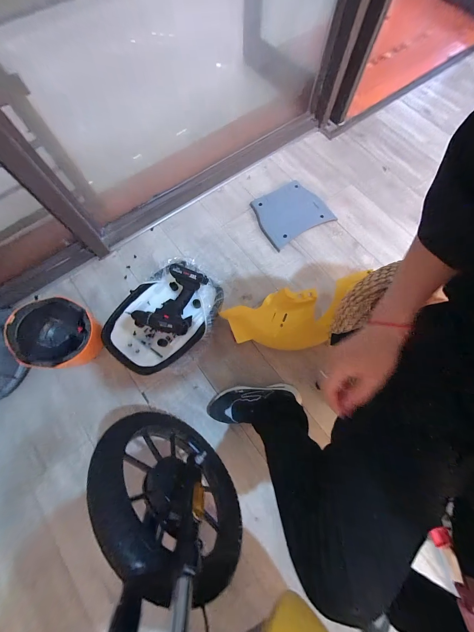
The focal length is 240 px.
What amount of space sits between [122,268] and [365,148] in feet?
4.113

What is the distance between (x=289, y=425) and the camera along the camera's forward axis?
2.022 feet

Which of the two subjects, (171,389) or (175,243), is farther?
(175,243)

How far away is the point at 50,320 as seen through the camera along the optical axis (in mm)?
761

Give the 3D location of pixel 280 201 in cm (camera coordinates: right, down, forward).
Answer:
(18.3, -48.7, 102.0)

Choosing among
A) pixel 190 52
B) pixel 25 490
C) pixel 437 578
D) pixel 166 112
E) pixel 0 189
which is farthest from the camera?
pixel 166 112

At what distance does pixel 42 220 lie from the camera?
93.4cm

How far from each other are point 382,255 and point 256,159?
70.0 centimetres

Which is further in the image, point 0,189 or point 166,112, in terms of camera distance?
point 166,112

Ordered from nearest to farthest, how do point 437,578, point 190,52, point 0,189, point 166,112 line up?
point 437,578 → point 0,189 → point 190,52 → point 166,112

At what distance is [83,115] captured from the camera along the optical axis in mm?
1389

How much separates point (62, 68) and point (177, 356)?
1.596 meters

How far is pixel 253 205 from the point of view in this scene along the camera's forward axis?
101.2cm

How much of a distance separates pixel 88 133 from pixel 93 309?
1.344 m

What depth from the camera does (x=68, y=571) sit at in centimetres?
63.4

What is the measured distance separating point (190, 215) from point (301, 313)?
2.068 feet

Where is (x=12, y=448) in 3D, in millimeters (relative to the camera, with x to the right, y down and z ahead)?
(-709, 417, 758)

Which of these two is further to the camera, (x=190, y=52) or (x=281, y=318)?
(x=190, y=52)

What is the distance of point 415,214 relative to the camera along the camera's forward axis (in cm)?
97.3

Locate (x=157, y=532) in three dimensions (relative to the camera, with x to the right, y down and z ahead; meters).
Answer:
(-0.138, 0.377, 0.419)

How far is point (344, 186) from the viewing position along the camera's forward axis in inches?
42.36

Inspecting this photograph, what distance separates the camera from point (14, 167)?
59.9 centimetres

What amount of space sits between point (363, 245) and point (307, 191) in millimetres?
337
